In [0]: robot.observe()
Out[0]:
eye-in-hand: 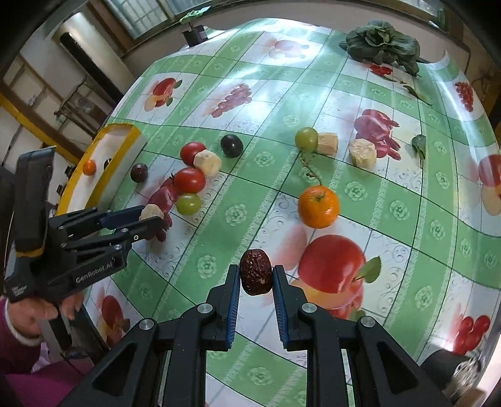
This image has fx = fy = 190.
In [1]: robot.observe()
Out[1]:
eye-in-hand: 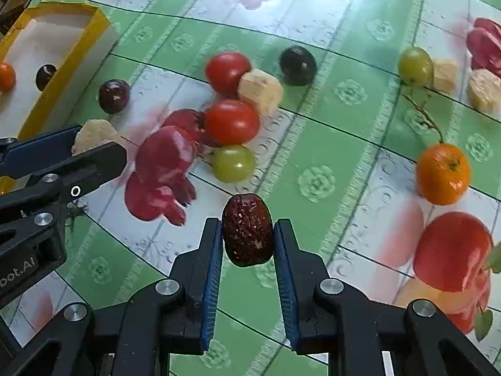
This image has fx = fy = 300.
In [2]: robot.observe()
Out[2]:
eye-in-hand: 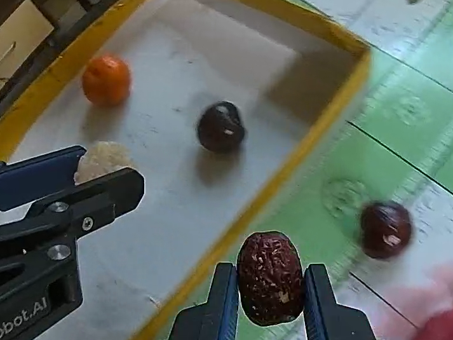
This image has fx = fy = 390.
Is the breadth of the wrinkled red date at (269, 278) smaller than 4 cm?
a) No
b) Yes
b
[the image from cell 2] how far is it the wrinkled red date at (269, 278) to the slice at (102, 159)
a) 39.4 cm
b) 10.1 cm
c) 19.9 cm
b
